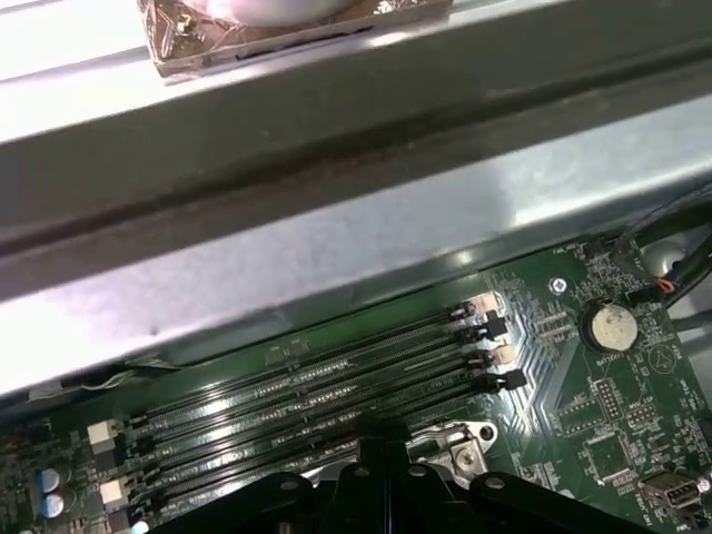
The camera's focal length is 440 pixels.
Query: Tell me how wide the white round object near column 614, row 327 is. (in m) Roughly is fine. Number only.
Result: 0.02
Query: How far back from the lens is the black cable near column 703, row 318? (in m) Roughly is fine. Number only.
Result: 0.21
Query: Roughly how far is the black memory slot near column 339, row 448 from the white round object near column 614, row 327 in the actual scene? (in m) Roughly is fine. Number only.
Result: 0.13
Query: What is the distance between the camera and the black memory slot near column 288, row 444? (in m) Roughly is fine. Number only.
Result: 0.17
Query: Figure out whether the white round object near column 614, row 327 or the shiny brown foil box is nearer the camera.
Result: white round object
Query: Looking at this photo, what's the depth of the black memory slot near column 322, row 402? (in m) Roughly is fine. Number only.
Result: 0.18
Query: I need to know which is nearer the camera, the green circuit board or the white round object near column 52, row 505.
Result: white round object
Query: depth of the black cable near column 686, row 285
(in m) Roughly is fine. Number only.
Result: 0.20
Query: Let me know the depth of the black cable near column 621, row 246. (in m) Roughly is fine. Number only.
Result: 0.20
